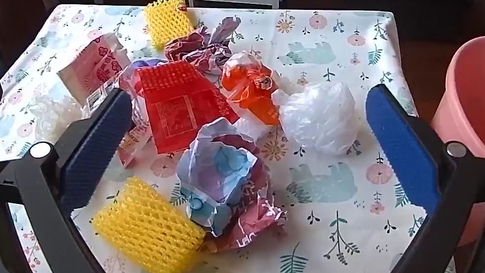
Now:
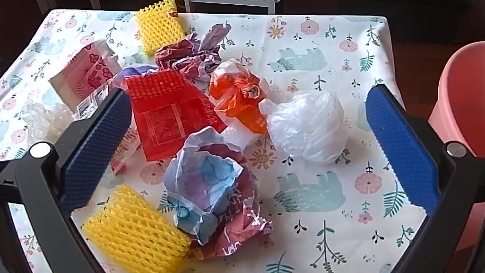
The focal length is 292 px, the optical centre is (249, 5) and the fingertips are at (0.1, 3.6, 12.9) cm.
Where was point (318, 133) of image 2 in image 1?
[331, 123]
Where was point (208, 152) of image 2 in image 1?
[222, 142]
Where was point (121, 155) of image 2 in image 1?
[131, 148]
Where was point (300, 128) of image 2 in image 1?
[313, 118]
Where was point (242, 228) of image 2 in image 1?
[257, 219]
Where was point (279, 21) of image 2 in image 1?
[287, 15]
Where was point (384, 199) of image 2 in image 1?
[395, 190]
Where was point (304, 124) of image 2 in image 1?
[317, 113]
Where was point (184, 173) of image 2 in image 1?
[198, 164]
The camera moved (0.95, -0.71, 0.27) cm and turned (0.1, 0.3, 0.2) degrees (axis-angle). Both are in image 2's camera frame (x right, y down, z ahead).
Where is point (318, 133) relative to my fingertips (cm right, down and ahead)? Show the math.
Same point in image 1: (331, 123)
Lens distortion: significant, but it mostly cancels in the depth
With the camera's turn undone = (331, 123) rotated by (-0.1, -0.3, -0.2) degrees = (330, 123)
Disparity in x = 330 − 318 = 12 px
Pixels from centre = 330 − 249 = 81 px
Depth = (focal length × move right − pixels from centre × move ahead) / disparity = (292 × 0.95 − 81 × 0.27) / 12 = (277.4 − 21.87) / 12 = 255.53 / 12 = 21.3 cm
Right of the camera ≈ 5.6 cm
Down from the camera ≈ 10.2 cm
Offset = (right, down, depth) − fingertips = (5.6, 10.2, 21.3) − (0.1, 3.6, 12.9) = (5.5, 6.6, 8.4) cm
Between the fingers? no
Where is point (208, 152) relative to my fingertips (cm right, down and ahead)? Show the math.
Same point in image 1: (222, 142)
Lens distortion: too large to triangulate
Estimated depth ≈ 19.1 cm
Right of the camera ≈ -2.9 cm
Down from the camera ≈ 10.7 cm
Offset = (right, down, depth) − fingertips = (-2.9, 10.7, 19.1) − (0.1, 3.6, 12.9) = (-3.0, 7.1, 6.2) cm
Between the fingers? no
